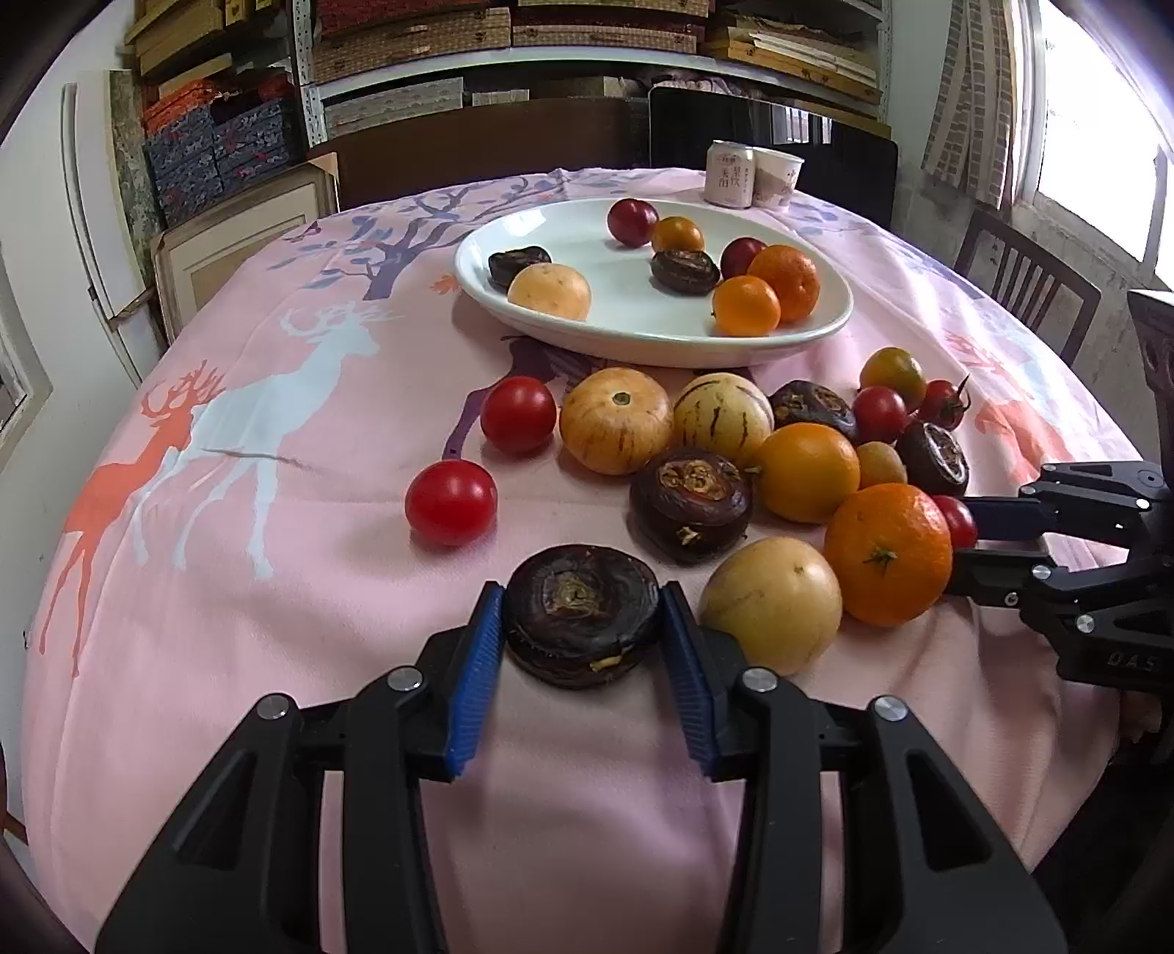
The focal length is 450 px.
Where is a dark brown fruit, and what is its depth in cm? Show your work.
Position in the image: (580, 607)
Opposite edges: (503, 616), (655, 616)
Apparent size = 655 - 503 = 152 px
Physical size ≈ 3.9 cm
Depth = focal length × physical size / apparent size = 450 × 3.9 / 152 = 11.5 cm
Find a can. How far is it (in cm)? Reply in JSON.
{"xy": [727, 160], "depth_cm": 43.6}
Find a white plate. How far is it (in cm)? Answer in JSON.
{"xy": [658, 316], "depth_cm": 24.6}
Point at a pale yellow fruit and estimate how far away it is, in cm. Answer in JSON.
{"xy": [772, 594], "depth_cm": 10.1}
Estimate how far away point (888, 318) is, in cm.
27.0
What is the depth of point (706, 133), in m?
2.111
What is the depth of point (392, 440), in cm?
18.5
